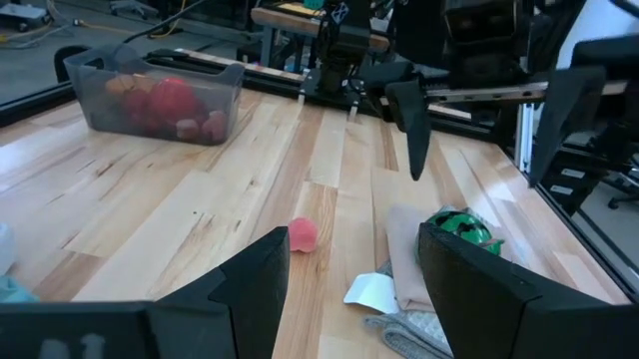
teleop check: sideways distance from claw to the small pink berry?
Should be 2.9 centimeters left.
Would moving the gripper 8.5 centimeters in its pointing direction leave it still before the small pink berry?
yes
